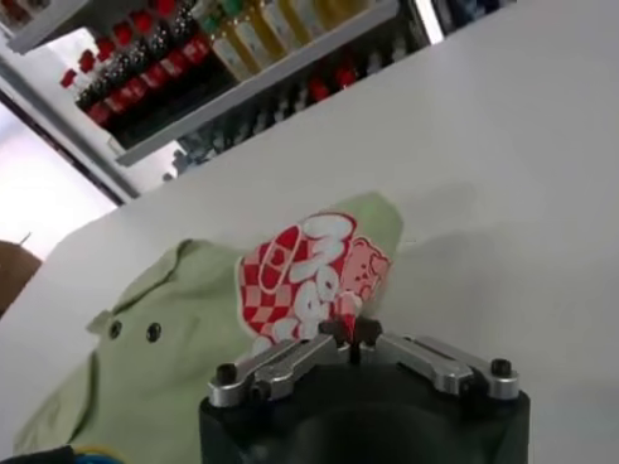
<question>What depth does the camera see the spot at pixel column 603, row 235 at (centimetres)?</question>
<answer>approx. 20.4 cm</answer>
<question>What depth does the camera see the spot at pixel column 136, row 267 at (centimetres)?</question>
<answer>approx. 49.3 cm</answer>
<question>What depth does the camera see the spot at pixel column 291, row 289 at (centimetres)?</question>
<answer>approx. 25.7 cm</answer>
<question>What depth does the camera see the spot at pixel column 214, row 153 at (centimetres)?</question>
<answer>approx. 122.2 cm</answer>
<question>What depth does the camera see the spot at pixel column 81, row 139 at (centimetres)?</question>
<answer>approx. 203.1 cm</answer>
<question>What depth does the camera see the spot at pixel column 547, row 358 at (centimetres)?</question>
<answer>approx. 18.0 cm</answer>
